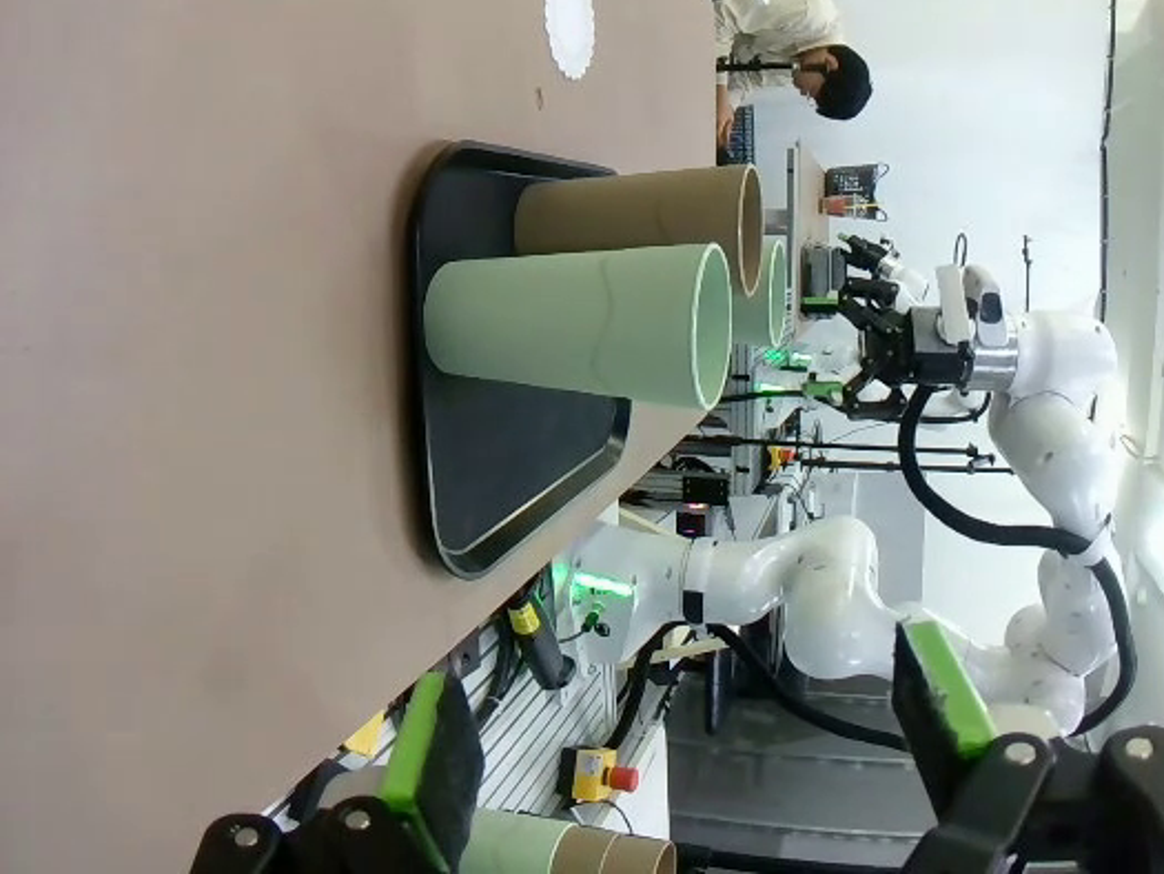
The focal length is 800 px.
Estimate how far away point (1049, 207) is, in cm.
314.4
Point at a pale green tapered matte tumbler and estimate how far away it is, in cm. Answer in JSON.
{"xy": [617, 320], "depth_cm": 37.1}
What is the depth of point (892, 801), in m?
2.880
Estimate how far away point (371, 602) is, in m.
0.383
